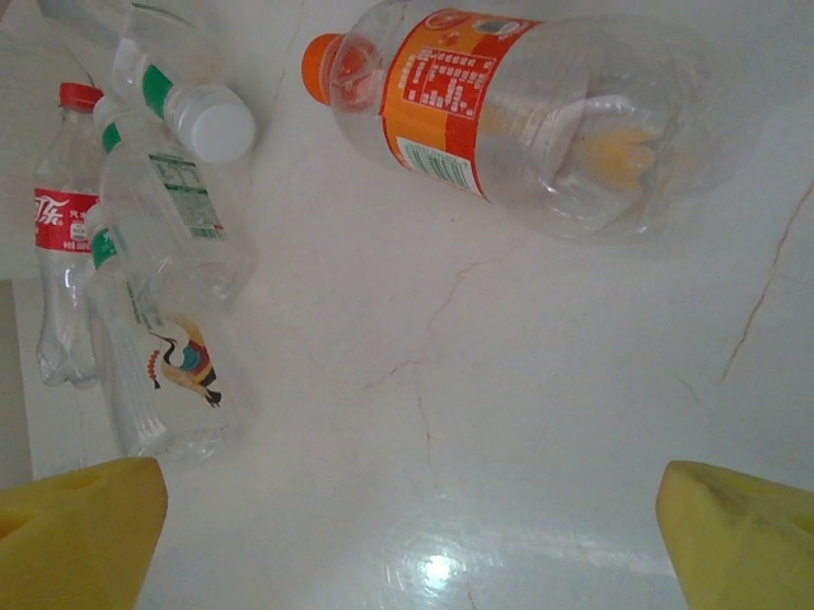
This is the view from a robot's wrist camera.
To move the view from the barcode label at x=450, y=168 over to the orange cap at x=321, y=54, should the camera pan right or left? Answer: left
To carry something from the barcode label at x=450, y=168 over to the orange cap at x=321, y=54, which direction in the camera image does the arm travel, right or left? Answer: left
